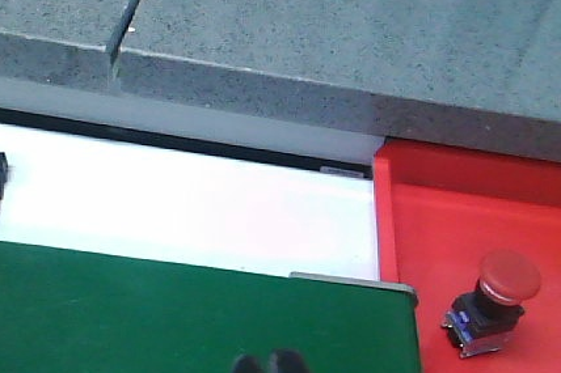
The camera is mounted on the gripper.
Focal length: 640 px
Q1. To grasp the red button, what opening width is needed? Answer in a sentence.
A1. That'd be about 1.4 inches.

